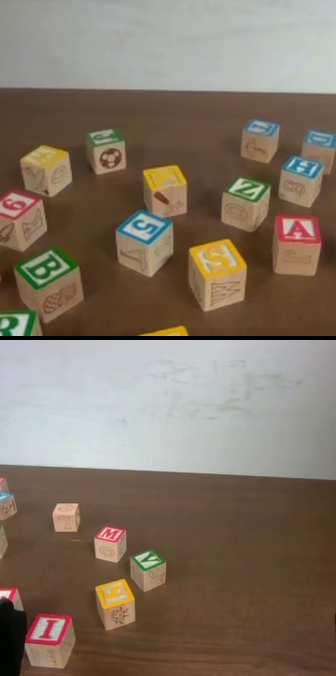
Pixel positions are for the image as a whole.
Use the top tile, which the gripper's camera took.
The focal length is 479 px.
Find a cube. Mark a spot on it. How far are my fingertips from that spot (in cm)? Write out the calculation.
Where the fingertips would meet: at (210, 326), depth: about 9.5 cm
Cube: at (298, 245), depth: about 33.0 cm
Forward = object depth - fingertip depth = 33.0 - 9.5 = 23.5 cm
Right of the fingertips: about 5.9 cm
Down from the fingertips: about 2.7 cm
Distance = sqrt(forward^2 + right^2 + down^2) = sqrt(23.5^2 + 5.9^2 + 2.7^2) = 24.4 cm
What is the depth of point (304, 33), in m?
0.588
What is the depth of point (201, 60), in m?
0.602
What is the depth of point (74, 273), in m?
0.300
